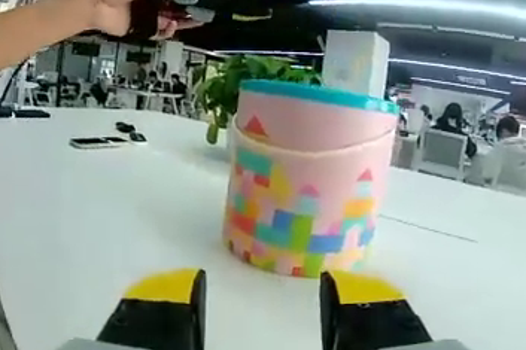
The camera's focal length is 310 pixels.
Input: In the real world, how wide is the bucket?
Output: Just about 17.3 cm.
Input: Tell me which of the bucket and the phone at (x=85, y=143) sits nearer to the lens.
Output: The bucket is closer.
